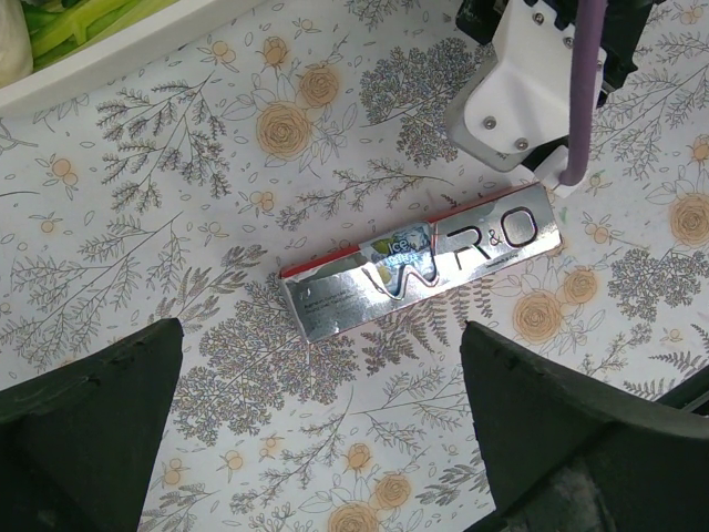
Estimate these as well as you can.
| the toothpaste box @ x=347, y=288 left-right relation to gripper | right |
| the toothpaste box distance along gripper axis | 11 centimeters |
